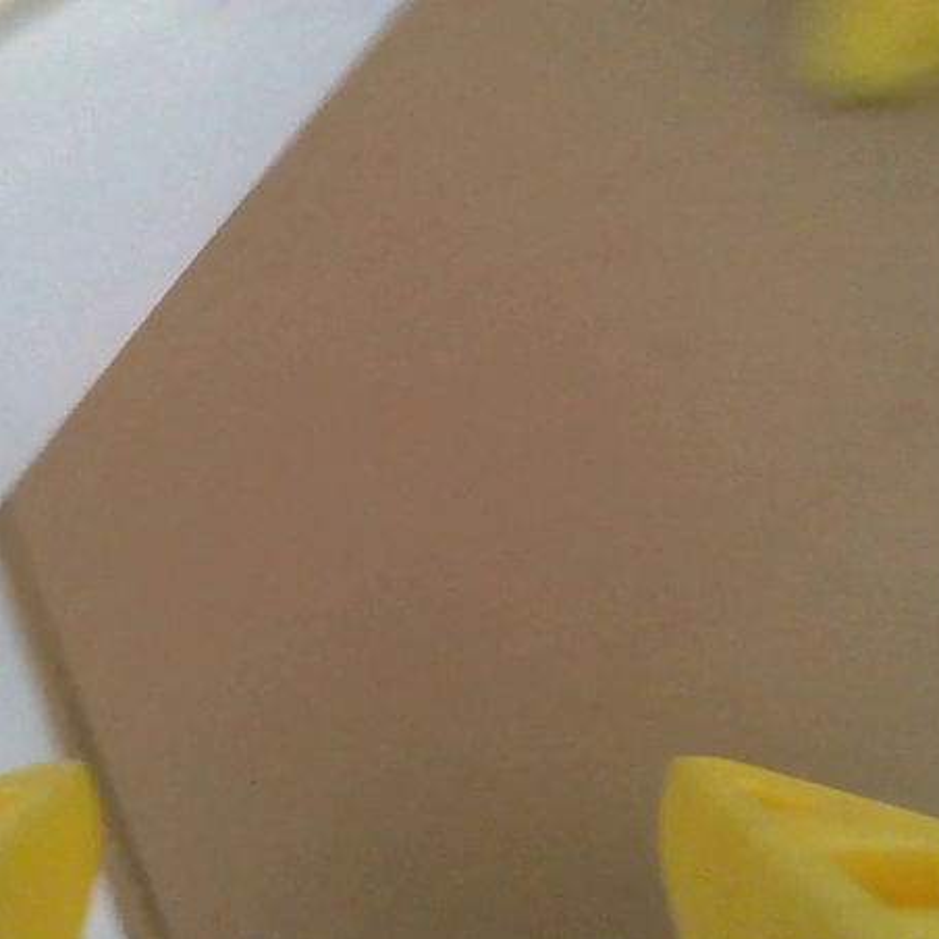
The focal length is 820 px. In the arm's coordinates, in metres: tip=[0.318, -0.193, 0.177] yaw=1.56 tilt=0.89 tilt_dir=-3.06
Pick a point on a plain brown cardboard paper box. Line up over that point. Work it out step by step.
Plain brown cardboard paper box: at (541, 227)
Spot straight below the gripper: (446, 847)
Error right in the picture ≈ 0.032 m
Error up in the picture ≈ 0.116 m
Picture right, in the arm's axes = (cos(yaw), sin(yaw)) = (cos(1.56), sin(1.56)) = (0.011, 1.000)
Picture up, in the arm's axes = (-sin(yaw), cos(yaw)) = (-1.000, 0.011)
Move = error right * picture right + error up * picture up = 0.032 * (0.011, 1.000) + 0.116 * (-1.000, 0.011) = (-0.116, 0.033) m
Goal = tip + move = (0.318, -0.193) + (-0.116, 0.033) = (0.202, -0.160) m
Length of the move = sqrt((-0.116)^2 + 0.033^2) = 0.121 m
Lined up to begin with (within 0.02 m)? 0.121 >= 0.02, so no
